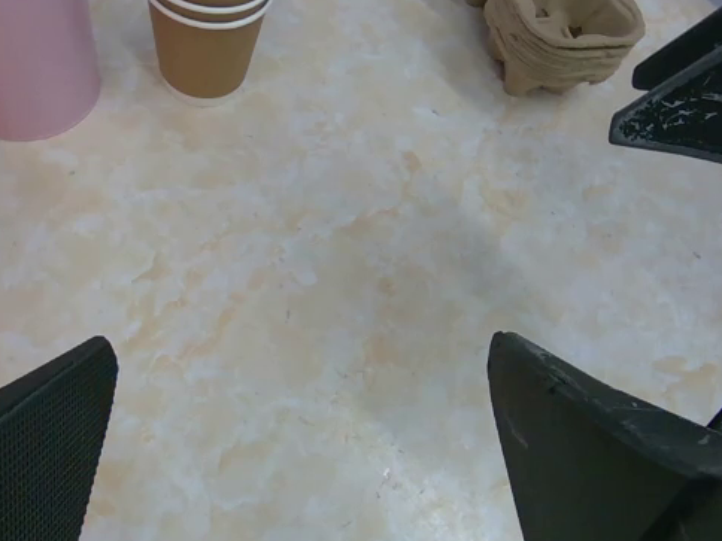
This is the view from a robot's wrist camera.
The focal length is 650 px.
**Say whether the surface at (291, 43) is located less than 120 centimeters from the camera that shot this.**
yes

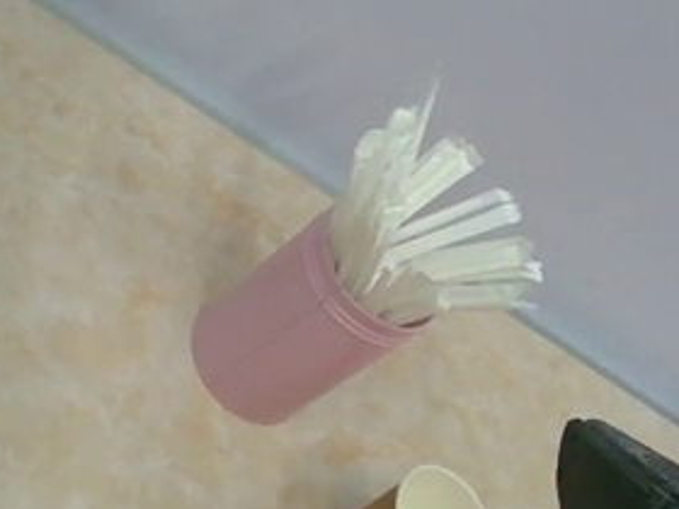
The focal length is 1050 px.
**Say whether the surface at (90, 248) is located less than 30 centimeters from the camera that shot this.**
no

